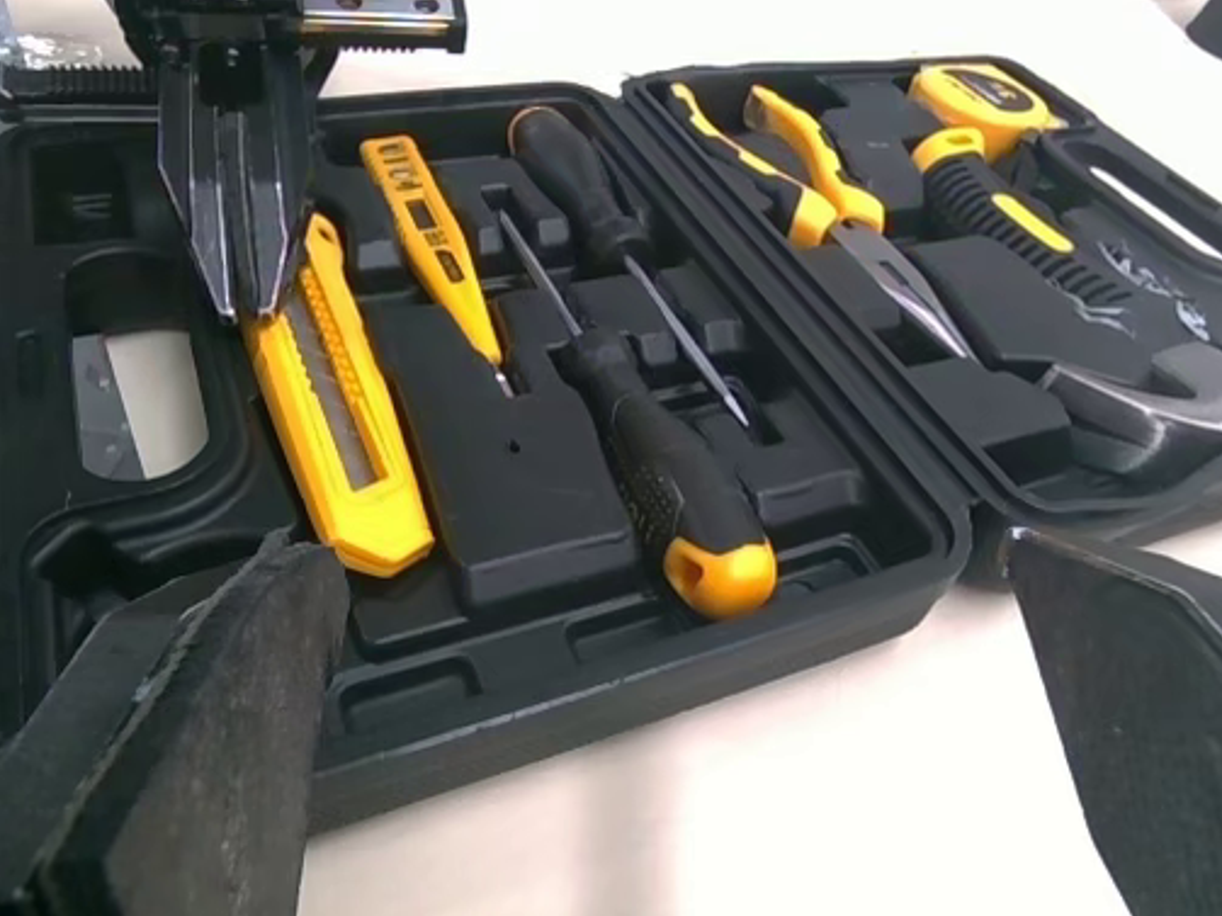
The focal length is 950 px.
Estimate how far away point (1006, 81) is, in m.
0.382
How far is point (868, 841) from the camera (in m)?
0.182
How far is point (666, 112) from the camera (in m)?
0.328
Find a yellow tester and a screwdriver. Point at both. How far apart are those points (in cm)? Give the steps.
Yellow tester: pixel (317, 372), depth ≈ 22.4 cm
Screwdriver: pixel (696, 518), depth ≈ 20.2 cm
Offset across the image ≈ 9.3 cm
Depth offset = 22.4 - 20.2 = 2.2 cm
Total distance = √(offset across the image² + depth offset²) = √(9.3² + 2.2²) = 9.6 cm
